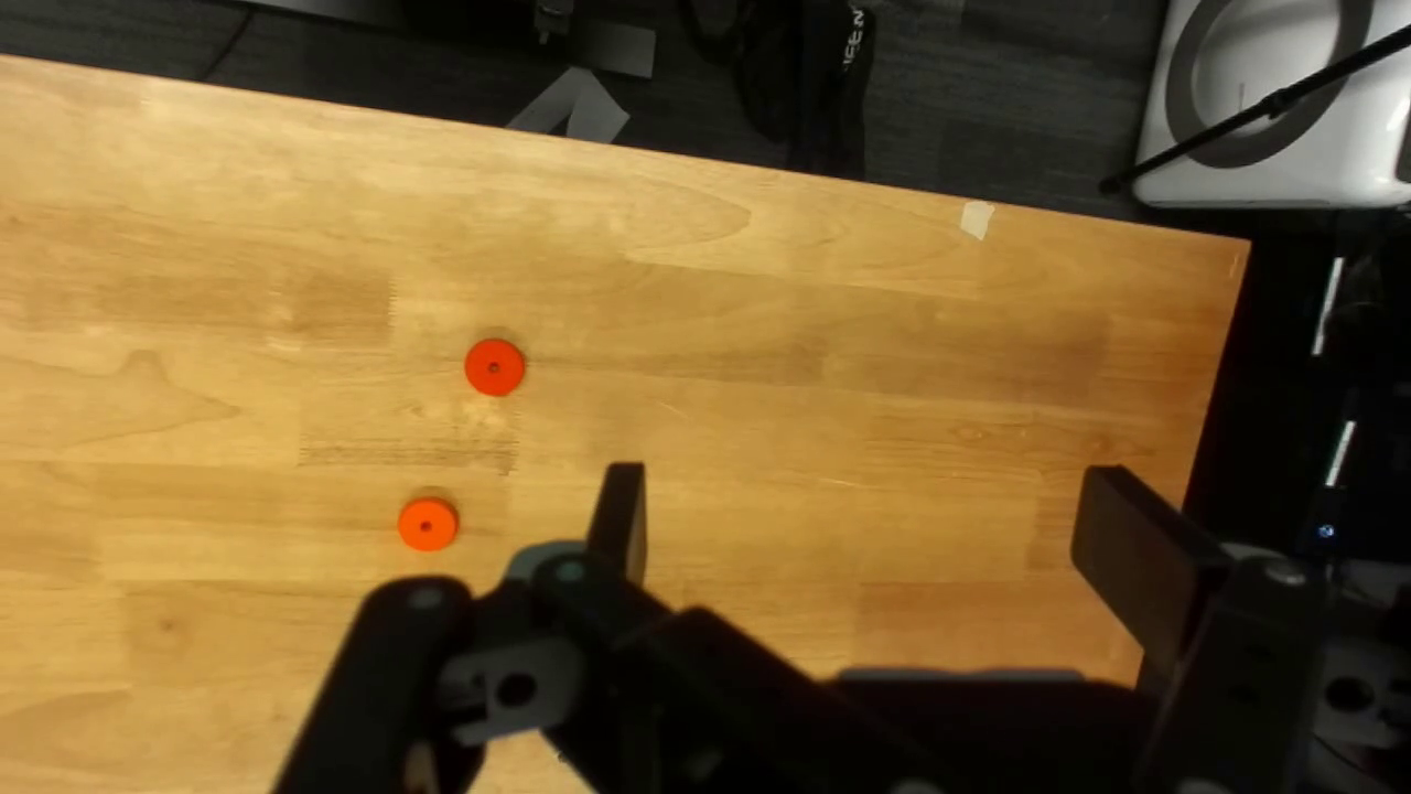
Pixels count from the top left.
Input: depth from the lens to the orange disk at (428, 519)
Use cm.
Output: 52.4 cm or so.
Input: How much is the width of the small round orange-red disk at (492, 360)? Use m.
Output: I'd put it at 0.038 m.
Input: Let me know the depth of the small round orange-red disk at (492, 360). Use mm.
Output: Close to 518 mm.
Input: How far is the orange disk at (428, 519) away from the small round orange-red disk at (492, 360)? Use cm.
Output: roughly 11.2 cm
